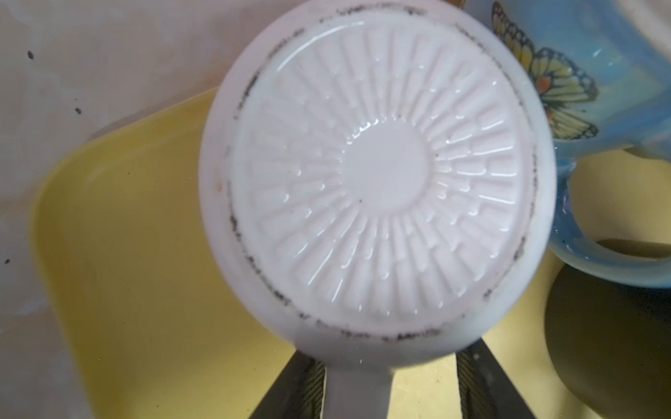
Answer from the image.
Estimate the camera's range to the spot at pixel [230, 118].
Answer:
Its depth is about 7.7 centimeters.
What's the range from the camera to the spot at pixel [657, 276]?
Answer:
It's 8.3 centimeters away.
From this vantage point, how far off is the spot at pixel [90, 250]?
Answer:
Maybe 17.0 centimeters.
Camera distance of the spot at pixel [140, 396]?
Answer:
Roughly 16.9 centimeters from the viewpoint.
